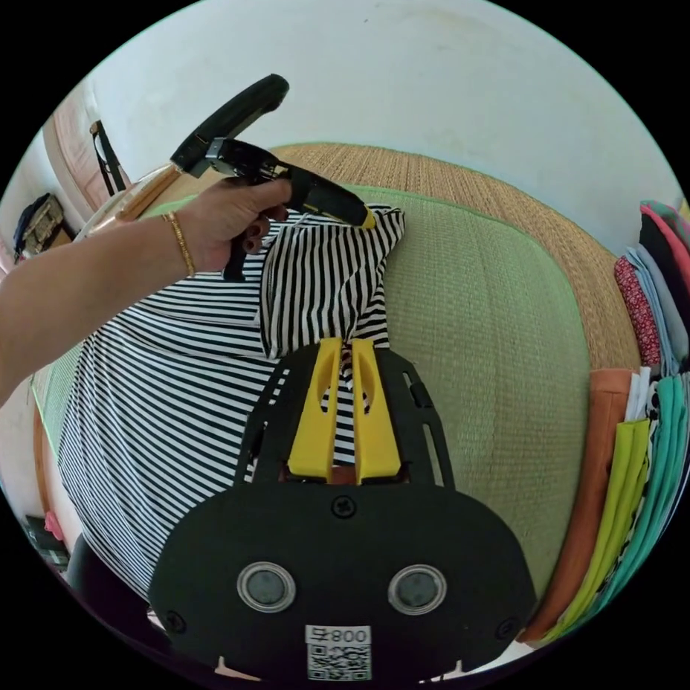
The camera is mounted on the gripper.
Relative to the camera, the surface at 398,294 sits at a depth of 25 cm.
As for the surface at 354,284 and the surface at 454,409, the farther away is the surface at 354,284.
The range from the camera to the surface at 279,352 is 22 cm.
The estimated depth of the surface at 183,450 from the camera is 18 cm.
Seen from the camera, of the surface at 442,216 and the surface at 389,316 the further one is the surface at 442,216.
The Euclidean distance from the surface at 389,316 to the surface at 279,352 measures 13 cm.
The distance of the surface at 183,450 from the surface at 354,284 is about 28 cm.
